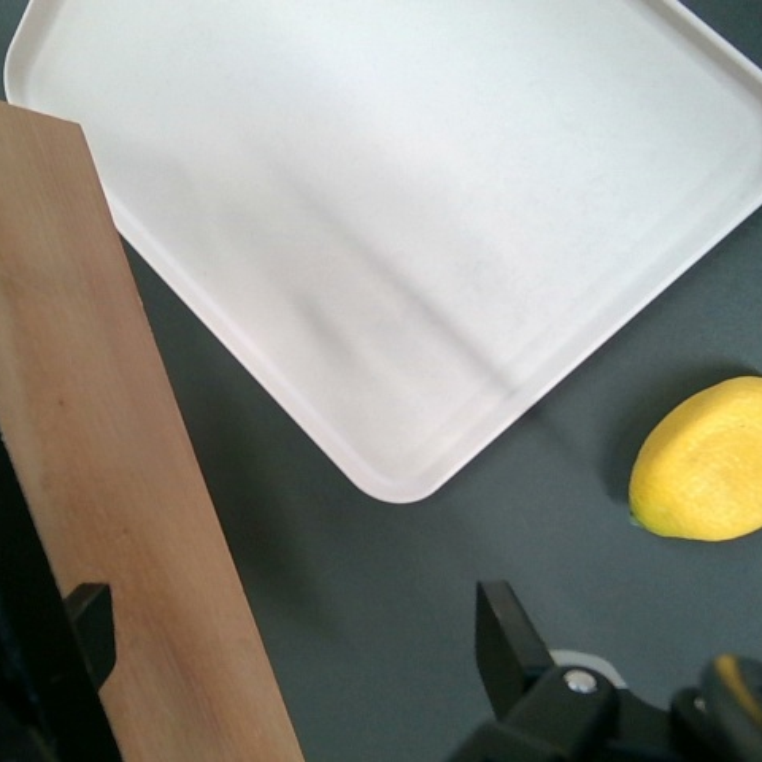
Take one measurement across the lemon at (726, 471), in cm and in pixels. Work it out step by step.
Actual size ≈ 6.2 cm
Opposite edges: (689, 397), (756, 531)
Size in the image = √((756 - 689)² + (531 - 397)²) = 150 px
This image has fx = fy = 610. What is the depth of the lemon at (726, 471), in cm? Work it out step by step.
Distance from the camera = focal length · actual size / size in the image = 610 · 6.2 / 150 = 25.2 cm
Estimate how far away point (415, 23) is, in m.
0.301
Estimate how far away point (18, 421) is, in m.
0.163
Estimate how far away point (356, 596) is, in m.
0.382
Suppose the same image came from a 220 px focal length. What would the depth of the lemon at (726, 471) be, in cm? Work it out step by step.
Distance from the camera = focal length · actual size / size in the image = 220 · 6.2 / 150 = 9.1 cm
